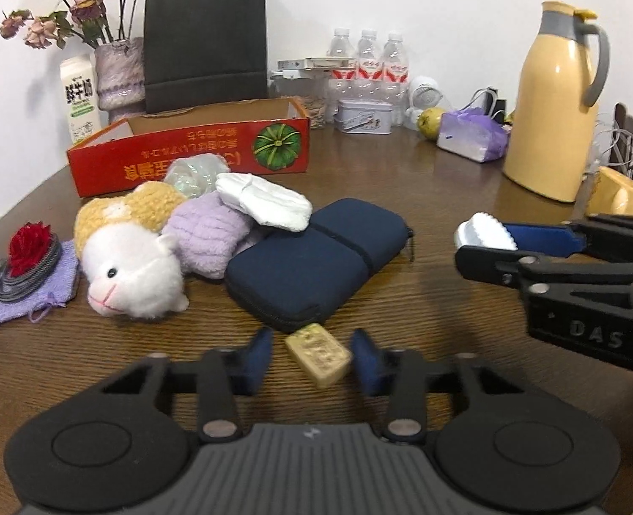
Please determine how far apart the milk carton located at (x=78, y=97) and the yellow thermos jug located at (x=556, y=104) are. I get 82.3 cm.
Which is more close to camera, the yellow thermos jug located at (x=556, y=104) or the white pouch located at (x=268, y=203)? Should be the white pouch.
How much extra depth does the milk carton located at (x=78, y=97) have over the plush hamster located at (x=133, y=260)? About 27.7 cm.
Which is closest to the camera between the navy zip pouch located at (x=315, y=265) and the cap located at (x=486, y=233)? the cap
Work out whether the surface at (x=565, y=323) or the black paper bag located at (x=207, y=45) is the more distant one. I think the black paper bag located at (x=207, y=45).
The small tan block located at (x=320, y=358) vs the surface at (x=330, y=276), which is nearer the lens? The small tan block located at (x=320, y=358) is nearer.
